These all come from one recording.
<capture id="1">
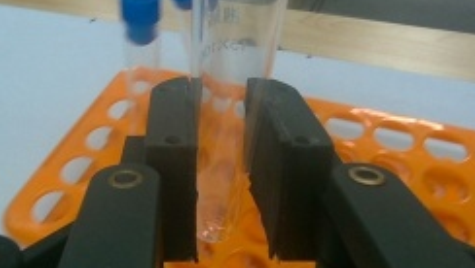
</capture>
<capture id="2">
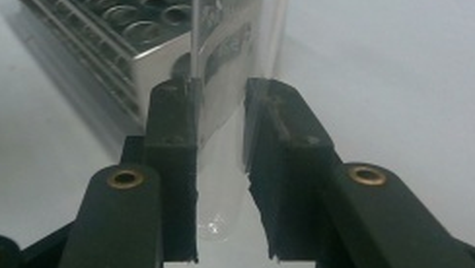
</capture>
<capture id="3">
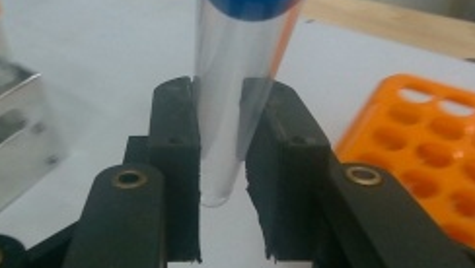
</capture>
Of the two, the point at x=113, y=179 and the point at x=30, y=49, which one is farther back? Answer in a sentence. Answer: That's the point at x=30, y=49.
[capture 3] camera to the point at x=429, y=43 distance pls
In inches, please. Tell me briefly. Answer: 16.5 in or so.
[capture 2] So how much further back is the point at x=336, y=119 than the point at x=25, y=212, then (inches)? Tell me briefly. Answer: Around 1.8 in deeper.
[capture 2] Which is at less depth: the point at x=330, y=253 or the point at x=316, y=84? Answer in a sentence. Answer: The nearer one is the point at x=330, y=253.
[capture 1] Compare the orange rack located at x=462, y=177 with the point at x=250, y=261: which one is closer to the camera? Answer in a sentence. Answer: Pretty sure it's the point at x=250, y=261.
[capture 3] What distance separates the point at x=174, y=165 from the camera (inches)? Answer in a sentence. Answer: The depth is 3.0 in.
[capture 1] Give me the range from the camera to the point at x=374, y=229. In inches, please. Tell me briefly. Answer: Depth: 2.5 in.
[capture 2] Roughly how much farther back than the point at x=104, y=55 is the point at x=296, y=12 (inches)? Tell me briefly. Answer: Estimated 4.9 in.
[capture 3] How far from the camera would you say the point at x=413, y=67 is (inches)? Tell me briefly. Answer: Roughly 14.1 in from the viewpoint.
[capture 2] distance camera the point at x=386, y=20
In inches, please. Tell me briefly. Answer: About 13.6 in.
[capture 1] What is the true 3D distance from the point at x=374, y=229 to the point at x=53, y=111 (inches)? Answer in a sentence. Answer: I get 11.0 in.
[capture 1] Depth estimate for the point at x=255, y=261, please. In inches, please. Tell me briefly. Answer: 6.5 in from the camera.
